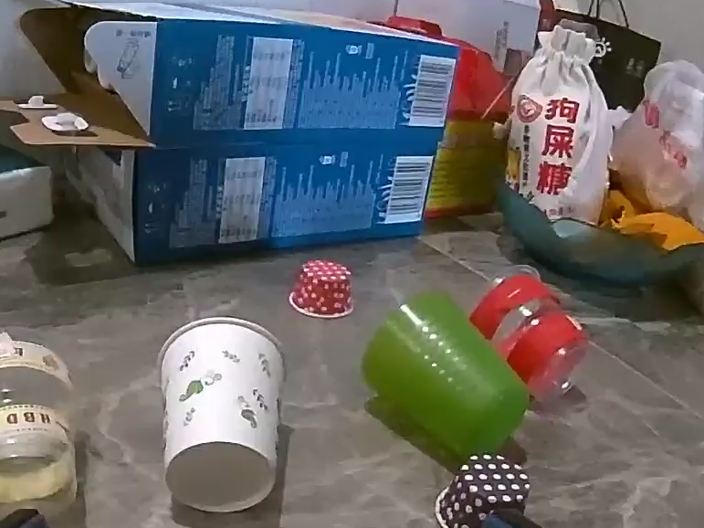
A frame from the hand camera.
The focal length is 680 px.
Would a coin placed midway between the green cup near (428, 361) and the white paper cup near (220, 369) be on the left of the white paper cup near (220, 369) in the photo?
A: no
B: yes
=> A
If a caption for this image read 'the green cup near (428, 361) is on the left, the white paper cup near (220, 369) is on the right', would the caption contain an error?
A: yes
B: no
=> A
